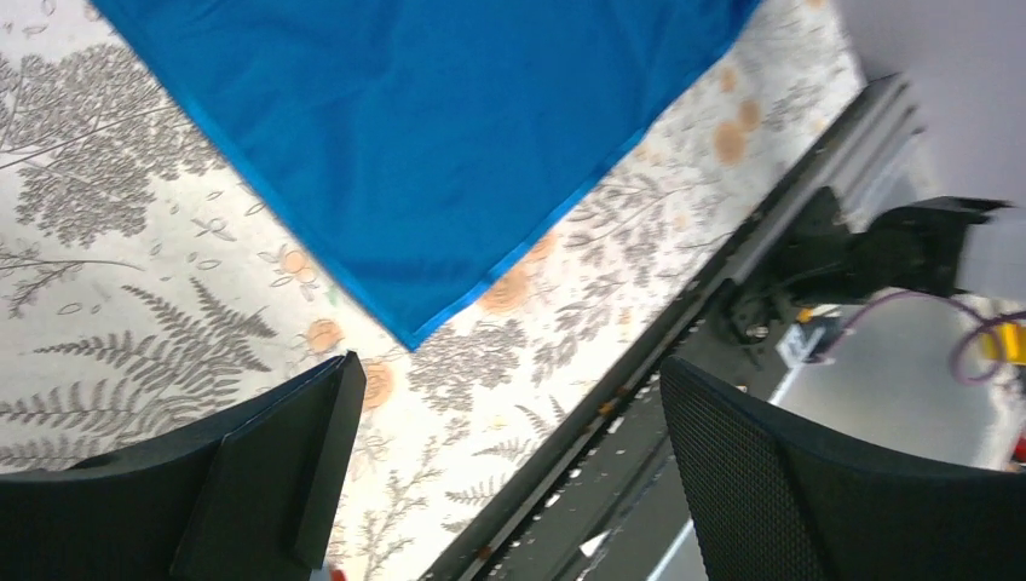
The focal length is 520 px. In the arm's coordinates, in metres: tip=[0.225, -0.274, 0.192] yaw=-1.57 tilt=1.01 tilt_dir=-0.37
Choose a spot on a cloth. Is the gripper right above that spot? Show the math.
Cloth: pixel (421, 126)
Spot straight below the gripper: (358, 338)
Offset right in the picture ≈ 0.034 m
Offset up in the picture ≈ 0.129 m
Picture right, in the arm's axes = (cos(yaw), sin(yaw)) = (cos(-1.57), sin(-1.57)) = (0.001, -1.000)
Picture up, in the arm's axes = (-sin(yaw), cos(yaw)) = (1.000, 0.001)
Move = offset right · picture right + offset up · picture up = 0.034 · (0.001, -1.000) + 0.129 · (1.000, 0.001) = (0.129, -0.034) m
Goal = tip + move = (0.225, -0.274) + (0.129, -0.034) = (0.354, -0.308) m
Distance to move = √(0.129² + (-0.034)²) = 0.133 m
Lined up (within 0.02 m)? 0.133 ≥ 0.02, so no
